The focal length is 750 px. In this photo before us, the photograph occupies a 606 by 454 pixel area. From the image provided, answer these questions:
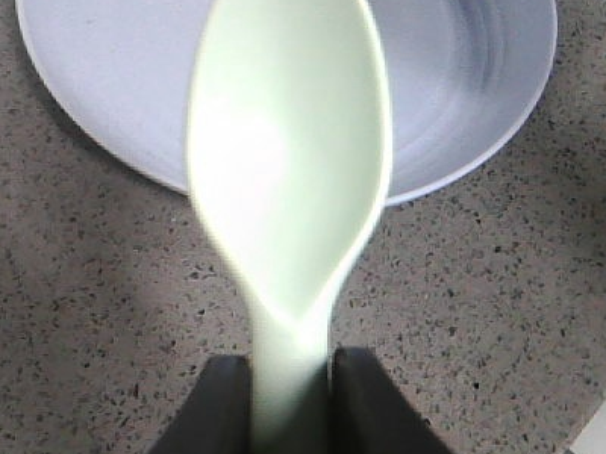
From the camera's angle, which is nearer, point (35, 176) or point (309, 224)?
point (309, 224)

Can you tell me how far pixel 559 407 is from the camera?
0.273 metres

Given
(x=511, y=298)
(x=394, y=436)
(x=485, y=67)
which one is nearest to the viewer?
(x=394, y=436)

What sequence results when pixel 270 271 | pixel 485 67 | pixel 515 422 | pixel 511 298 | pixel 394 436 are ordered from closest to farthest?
1. pixel 394 436
2. pixel 270 271
3. pixel 515 422
4. pixel 511 298
5. pixel 485 67

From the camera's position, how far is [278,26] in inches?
4.84

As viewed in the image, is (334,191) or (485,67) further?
(485,67)

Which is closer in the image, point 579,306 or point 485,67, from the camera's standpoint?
point 579,306

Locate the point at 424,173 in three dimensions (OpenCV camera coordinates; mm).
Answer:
(46, -20, 282)

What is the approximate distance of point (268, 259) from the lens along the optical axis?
126 millimetres

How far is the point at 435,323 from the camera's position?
0.281 metres

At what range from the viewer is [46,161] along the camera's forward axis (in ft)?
0.964

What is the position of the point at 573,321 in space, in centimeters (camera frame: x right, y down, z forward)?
(10.3, 3.6, 28.9)

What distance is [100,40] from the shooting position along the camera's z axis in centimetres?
31.2

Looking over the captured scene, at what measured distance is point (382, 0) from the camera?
0.338m

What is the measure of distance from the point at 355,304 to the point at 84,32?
0.160 metres

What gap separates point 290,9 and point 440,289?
18.5 cm

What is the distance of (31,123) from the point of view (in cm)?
30.1

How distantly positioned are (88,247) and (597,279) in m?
0.197

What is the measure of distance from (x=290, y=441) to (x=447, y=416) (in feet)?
0.551

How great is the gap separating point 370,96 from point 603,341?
7.96 inches

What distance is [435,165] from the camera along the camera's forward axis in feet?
0.944

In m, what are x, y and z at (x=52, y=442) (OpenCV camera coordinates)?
(-0.083, 0.071, 0.247)

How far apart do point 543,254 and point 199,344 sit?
0.140 meters
